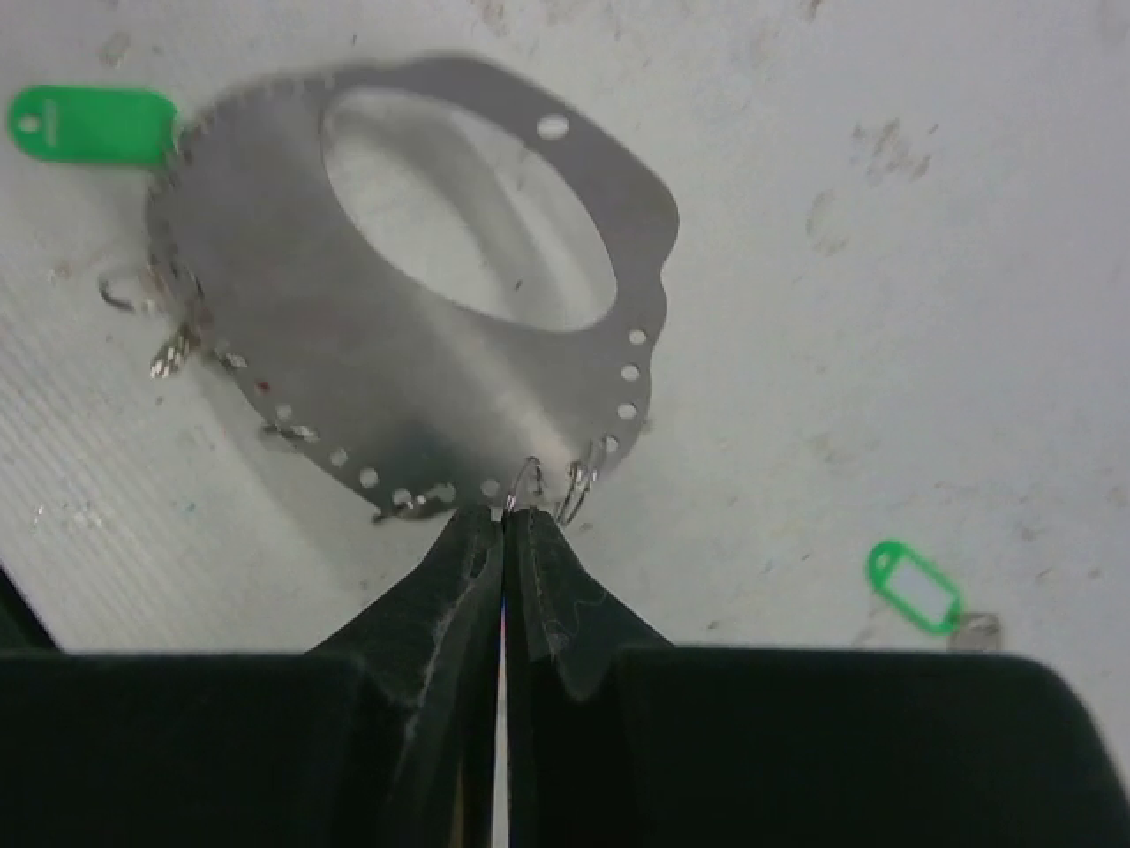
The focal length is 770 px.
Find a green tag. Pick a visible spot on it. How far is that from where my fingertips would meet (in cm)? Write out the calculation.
Where the fingertips would meet: at (501, 517), depth ~ 14.9 cm
Green tag: at (73, 122), depth ~ 23.1 cm
Ahead = object depth - fingertip depth = 23.1 - 14.9 = 8.2 cm
Right of the fingertips ~ -13.2 cm
Down from the fingertips ~ -10.9 cm
Distance = sqrt(ahead**2 + right**2 + down**2) = sqrt(8.2**2 + (-13.2)**2 + (-10.9)**2) = 19.0 cm
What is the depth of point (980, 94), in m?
0.327
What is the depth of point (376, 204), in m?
0.180
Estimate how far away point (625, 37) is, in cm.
28.3
